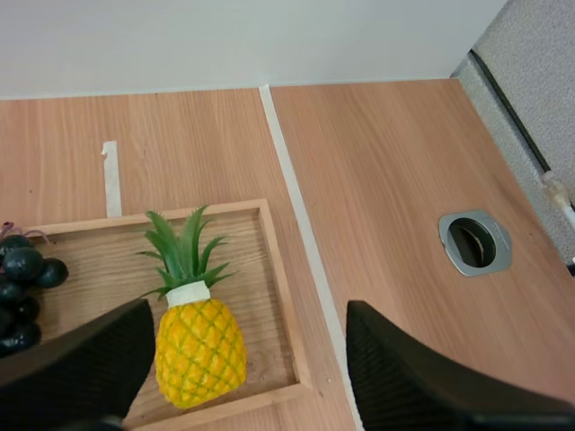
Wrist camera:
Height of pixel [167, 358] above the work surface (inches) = 2.4
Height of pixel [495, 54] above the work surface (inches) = 2.2
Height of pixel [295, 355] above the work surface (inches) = 1.0
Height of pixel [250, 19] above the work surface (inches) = 3.2
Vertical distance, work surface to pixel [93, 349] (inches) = 8.0
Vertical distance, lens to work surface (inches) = 11.7
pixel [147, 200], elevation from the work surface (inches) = 0.0
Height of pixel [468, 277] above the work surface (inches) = 0.0
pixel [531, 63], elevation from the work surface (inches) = 3.2
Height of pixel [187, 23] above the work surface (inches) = 3.1
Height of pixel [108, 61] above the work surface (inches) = 1.5
